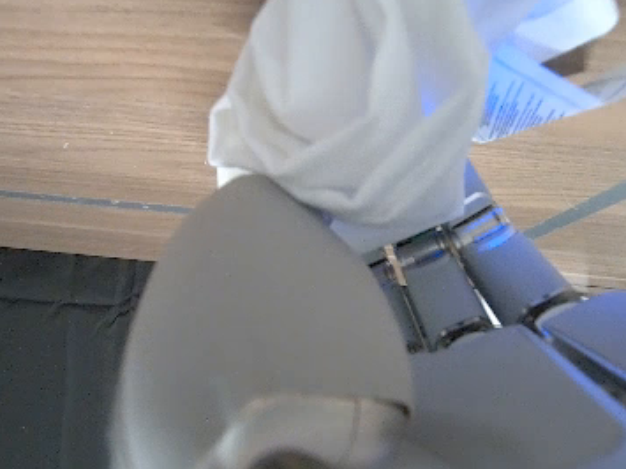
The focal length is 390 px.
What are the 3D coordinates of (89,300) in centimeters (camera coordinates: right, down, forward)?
(-38.6, 10.6, 65.1)

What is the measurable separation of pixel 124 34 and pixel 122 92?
0.124 ft

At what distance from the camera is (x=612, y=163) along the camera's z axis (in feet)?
0.64

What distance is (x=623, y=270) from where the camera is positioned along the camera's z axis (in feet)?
1.28

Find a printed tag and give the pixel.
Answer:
(533, 92)

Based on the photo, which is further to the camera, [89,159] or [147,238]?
[147,238]

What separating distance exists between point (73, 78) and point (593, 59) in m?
0.20

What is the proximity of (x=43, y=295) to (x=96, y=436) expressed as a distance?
24.0 centimetres

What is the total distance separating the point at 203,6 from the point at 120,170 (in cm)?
16.1

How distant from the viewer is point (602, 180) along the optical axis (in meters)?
0.21

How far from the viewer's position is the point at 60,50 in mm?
149

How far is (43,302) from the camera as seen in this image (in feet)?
2.14

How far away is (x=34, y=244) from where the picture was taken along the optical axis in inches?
20.79

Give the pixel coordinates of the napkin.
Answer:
(383, 50)

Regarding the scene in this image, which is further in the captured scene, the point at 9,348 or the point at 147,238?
the point at 9,348

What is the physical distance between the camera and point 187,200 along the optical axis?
301mm

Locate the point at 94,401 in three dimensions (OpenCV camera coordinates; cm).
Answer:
(-37.3, 26.1, 63.6)

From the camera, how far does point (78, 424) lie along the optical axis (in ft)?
2.07

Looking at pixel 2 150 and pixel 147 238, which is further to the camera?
pixel 147 238
